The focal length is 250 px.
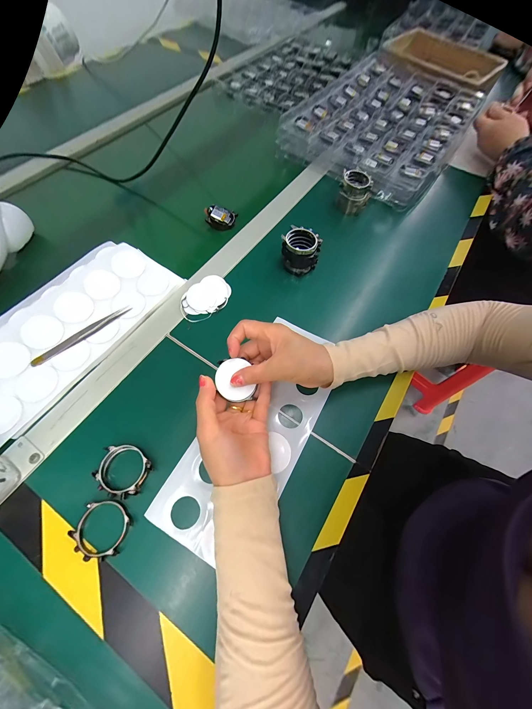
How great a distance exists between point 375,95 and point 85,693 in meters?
1.086

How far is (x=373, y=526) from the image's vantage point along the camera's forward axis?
0.439 m

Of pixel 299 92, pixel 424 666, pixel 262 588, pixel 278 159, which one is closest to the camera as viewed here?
pixel 262 588

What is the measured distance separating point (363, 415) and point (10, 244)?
0.565 m

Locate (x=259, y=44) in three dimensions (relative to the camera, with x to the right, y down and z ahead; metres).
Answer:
(-0.020, -0.992, 0.803)

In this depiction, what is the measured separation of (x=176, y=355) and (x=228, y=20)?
3.868 ft

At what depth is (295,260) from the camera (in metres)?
0.369

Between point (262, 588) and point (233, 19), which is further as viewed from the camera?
point (233, 19)

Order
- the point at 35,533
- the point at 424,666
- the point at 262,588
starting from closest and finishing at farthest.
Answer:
the point at 262,588 → the point at 35,533 → the point at 424,666

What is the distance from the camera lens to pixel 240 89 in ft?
2.201

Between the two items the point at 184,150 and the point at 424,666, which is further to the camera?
the point at 184,150

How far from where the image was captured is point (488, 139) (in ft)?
1.823

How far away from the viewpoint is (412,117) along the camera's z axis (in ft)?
2.000

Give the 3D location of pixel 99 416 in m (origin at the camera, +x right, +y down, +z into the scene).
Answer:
(-0.196, 0.073, 0.297)

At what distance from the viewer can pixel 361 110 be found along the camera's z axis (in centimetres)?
57.0

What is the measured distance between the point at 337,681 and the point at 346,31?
2649 mm

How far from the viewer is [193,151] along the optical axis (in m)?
0.868

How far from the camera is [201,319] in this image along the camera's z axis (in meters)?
0.350

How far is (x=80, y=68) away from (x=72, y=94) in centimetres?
10.3

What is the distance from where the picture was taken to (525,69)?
0.932 meters

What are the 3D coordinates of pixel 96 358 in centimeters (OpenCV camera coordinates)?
(-21.5, 0.6, 32.0)

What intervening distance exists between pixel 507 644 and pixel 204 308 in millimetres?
404
